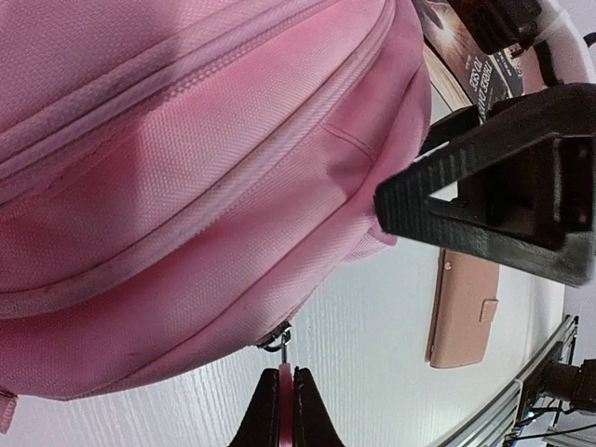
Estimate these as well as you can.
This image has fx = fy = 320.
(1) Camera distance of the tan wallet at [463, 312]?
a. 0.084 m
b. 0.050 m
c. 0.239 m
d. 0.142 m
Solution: c. 0.239 m
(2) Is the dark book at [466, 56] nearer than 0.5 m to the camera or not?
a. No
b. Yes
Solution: b. Yes
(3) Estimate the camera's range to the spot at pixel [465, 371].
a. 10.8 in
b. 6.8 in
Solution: a. 10.8 in
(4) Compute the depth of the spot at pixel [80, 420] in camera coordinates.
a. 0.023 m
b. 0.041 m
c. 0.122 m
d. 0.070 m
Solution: c. 0.122 m
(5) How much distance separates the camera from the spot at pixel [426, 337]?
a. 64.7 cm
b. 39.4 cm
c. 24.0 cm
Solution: c. 24.0 cm
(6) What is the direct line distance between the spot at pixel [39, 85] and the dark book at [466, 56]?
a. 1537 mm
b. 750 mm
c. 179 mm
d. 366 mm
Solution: d. 366 mm
